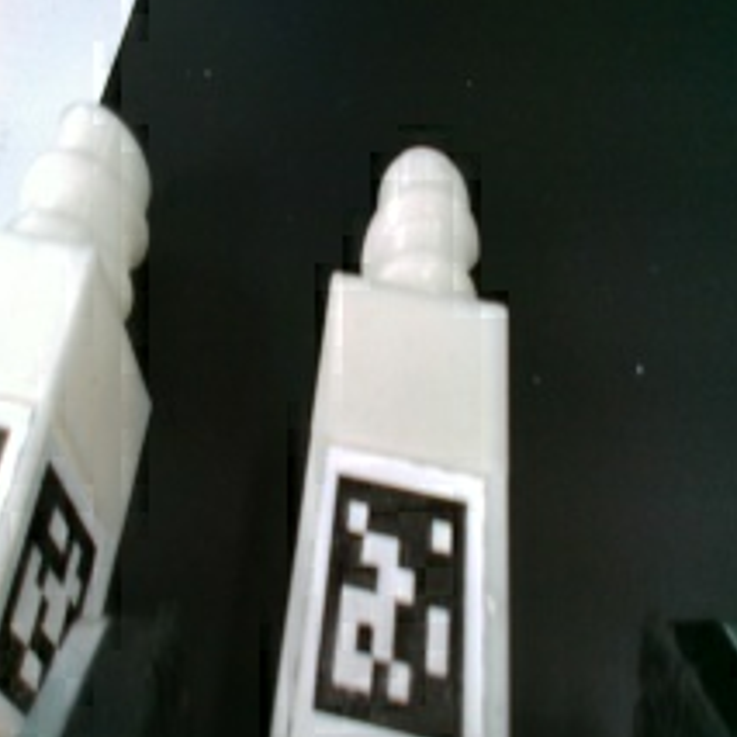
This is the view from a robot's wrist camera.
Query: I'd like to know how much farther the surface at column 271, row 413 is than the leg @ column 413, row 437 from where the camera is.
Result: 3.6 centimeters.
